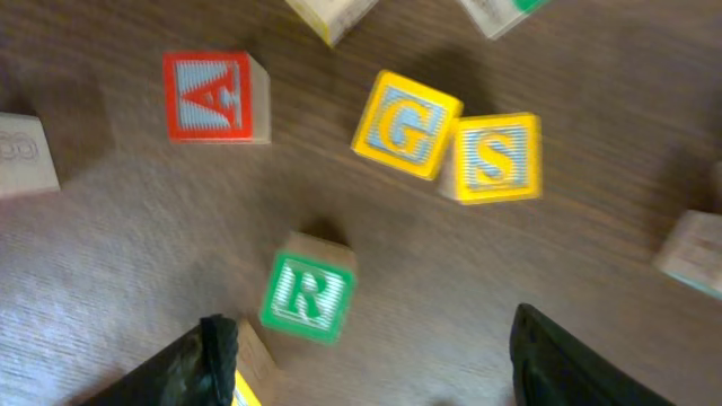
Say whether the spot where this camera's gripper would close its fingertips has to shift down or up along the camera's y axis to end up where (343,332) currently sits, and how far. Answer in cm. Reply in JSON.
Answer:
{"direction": "down", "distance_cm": 2.7}

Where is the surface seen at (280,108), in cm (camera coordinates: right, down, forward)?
(-3.5, -4.1, 15.9)

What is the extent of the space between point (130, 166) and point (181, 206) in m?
0.028

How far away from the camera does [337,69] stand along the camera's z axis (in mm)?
157

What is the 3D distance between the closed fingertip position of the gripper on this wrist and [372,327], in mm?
83

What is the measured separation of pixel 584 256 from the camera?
171mm

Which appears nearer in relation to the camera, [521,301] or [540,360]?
[540,360]

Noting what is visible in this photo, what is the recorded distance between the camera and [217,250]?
0.548 ft

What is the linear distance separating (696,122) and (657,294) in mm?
82

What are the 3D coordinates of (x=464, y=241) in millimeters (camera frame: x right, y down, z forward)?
(48, 18, 169)

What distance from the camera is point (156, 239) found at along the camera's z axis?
166mm

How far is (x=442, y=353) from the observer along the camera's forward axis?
17.7 cm

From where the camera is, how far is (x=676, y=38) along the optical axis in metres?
0.159

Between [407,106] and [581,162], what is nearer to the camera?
[407,106]

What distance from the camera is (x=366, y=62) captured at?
6.19 inches

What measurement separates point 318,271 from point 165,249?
79 millimetres

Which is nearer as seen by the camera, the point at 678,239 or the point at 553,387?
the point at 553,387

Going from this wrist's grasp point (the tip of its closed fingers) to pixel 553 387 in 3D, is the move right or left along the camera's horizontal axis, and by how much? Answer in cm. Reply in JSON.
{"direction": "right", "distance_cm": 3.8}

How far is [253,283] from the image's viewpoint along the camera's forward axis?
0.170 meters

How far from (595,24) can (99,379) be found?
0.918ft

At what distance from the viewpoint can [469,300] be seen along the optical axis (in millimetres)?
173

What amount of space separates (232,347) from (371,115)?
8.5 centimetres

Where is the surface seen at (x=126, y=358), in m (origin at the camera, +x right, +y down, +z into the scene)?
(-0.112, 0.074, 0.173)

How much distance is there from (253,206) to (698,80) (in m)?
0.207

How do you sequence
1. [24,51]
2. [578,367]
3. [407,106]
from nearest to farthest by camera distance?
[578,367] → [407,106] → [24,51]

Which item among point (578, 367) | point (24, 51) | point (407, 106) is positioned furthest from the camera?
point (24, 51)

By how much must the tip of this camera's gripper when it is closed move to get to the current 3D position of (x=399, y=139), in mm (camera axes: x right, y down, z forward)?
(15, -57, 36)
